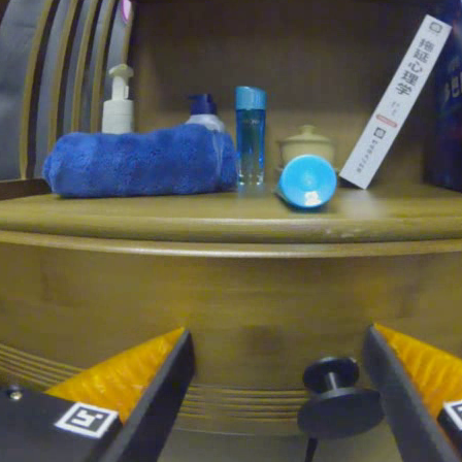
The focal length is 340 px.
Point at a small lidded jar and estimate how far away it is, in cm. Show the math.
Location: (305, 144)
Edges: (278, 146), (332, 143)
Size in pixels = √((332 − 278)² + (146 − 143)²) = 54 px
True size ≈ 6.5 cm
Depth = focal length × true size / size in pixels = 340 × 6.5 / 54 = 40.9 cm
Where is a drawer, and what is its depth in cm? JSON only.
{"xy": [283, 307], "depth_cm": 14.9}
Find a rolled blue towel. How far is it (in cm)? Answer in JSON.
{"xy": [140, 162], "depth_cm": 25.1}
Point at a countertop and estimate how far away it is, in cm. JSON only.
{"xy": [190, 217], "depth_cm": 16.1}
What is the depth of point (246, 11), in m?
0.460
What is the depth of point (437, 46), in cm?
30.4
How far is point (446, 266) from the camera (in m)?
0.149
